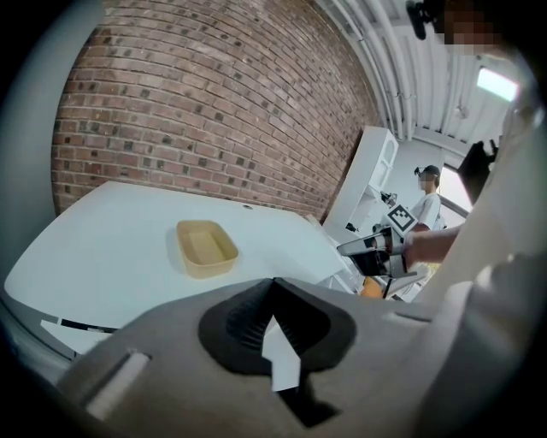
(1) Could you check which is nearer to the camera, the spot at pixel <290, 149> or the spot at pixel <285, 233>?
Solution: spot at pixel <285, 233>
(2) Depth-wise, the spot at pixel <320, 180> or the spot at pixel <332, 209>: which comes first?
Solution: spot at pixel <320, 180>
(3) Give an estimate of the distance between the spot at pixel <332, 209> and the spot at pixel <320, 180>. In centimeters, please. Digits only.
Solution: 40.9
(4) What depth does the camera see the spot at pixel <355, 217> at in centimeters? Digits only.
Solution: 169.9
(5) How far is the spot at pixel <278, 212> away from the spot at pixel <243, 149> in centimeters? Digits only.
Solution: 46.7
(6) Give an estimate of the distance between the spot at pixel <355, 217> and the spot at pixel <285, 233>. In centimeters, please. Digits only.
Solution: 158.4
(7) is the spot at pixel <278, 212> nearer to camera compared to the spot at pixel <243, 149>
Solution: No
